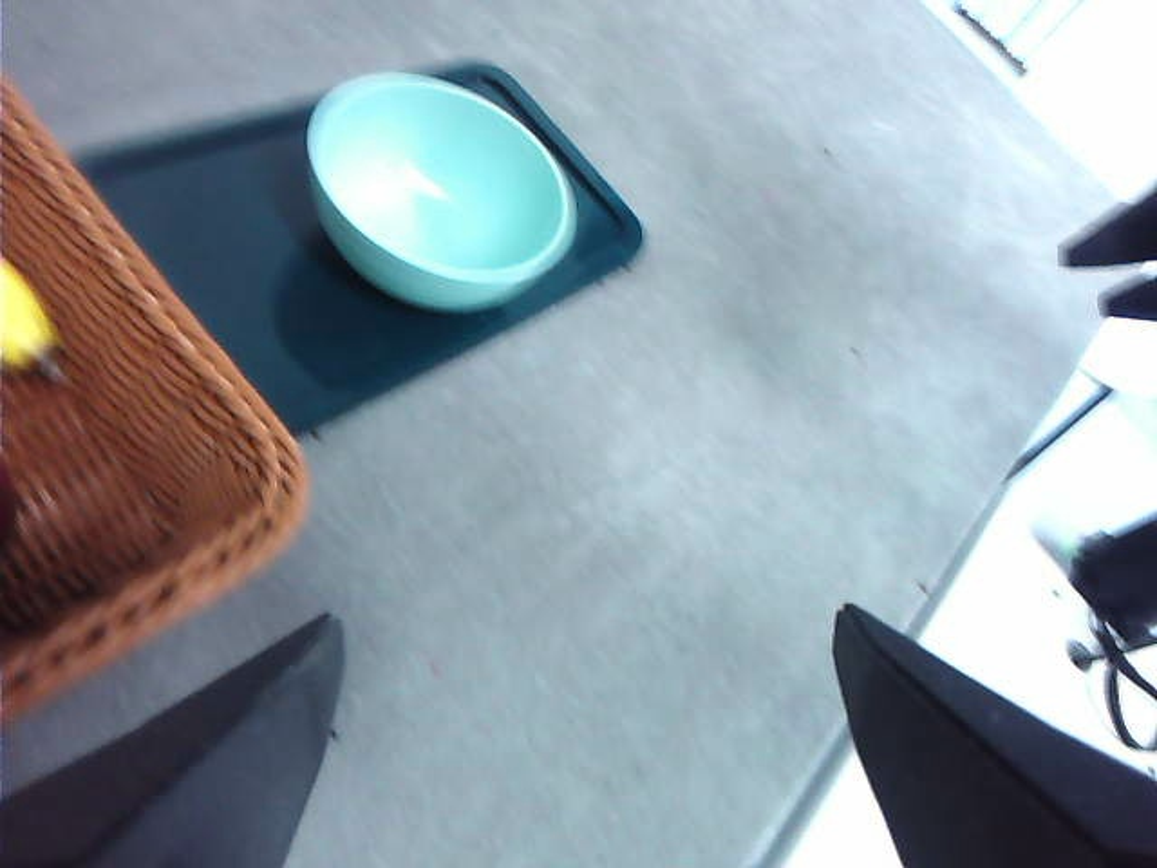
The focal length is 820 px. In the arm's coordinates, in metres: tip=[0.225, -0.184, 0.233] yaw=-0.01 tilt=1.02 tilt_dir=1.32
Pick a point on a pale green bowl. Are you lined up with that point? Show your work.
Pale green bowl: at (447, 207)
Going straight down, the gripper lands at: (379, 857)
Gap right in the picture ≈ -0.013 m (measured in the arm's xy plane; from this camera angle, the point appears right of the landing spot)
Gap up in the picture ≈ 0.304 m
Picture right, in the arm's axes = (cos(yaw), sin(yaw)) = (cos(-0.01), sin(-0.01)) = (1.000, -0.010)
Picture up, in the arm's axes = (-sin(yaw), cos(yaw)) = (0.010, 1.000)
Move = gap right * picture right + gap up * picture up = -0.013 * (1.000, -0.010) + 0.304 * (0.010, 1.000) = (-0.010, 0.304) m
Target = tip + move = (0.225, -0.184) + (-0.010, 0.304) = (0.215, 0.120) m
Length of the move = sqrt((-0.010)^2 + 0.304^2) = 0.304 m
Lined up (within 0.02 m)? 0.304 >= 0.02, so no
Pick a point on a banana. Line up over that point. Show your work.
Banana: at (29, 342)
Going straight down, the gripper lands at: (379, 857)
Gap right in the picture ≈ -0.144 m
Gap up in the picture ≈ 0.138 m
Picture right, in the arm's axes = (cos(yaw), sin(yaw)) = (cos(-0.01), sin(-0.01)) = (1.000, -0.010)
Picture up, in the arm's axes = (-sin(yaw), cos(yaw)) = (0.010, 1.000)
Move = gap right * picture right + gap up * picture up = -0.144 * (1.000, -0.010) + 0.138 * (0.010, 1.000) = (-0.143, 0.139) m
Target = tip + move = (0.225, -0.184) + (-0.143, 0.139) = (0.082, -0.045) m
Length of the move = sqrt((-0.143)^2 + 0.139^2) = 0.199 m
Lined up before moving (within 0.02 m)? 0.199 >= 0.02, so no
